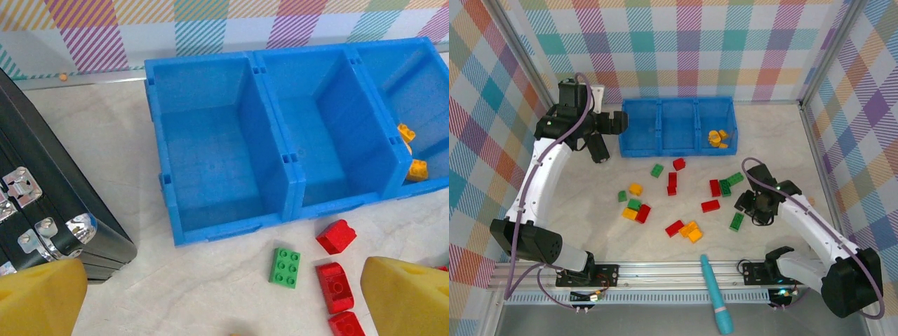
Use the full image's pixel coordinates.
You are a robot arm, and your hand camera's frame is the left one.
Whats the length of the small green lego near (285,267)
A rough figure will do. Reply in plain English. 2 in.
Tell me if the small green lego near (285,267) is wider than 2 in. No
